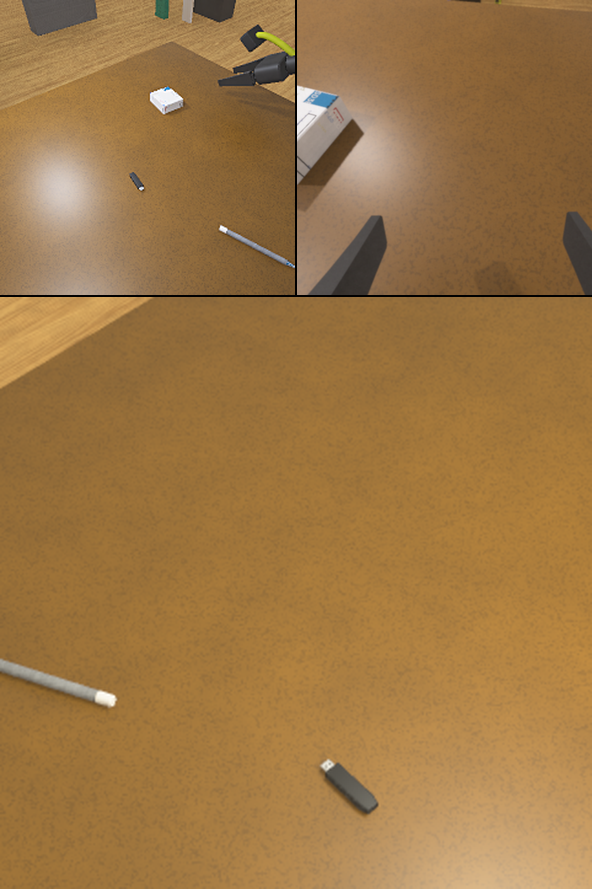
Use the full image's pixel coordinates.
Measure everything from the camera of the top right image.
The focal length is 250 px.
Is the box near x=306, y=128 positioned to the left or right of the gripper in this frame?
Relative to my fingers, the box near x=306, y=128 is on my left.
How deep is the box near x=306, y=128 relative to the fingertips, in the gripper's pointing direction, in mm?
Along the tool axis, the box near x=306, y=128 sits beyond the tool tip by 80 mm.
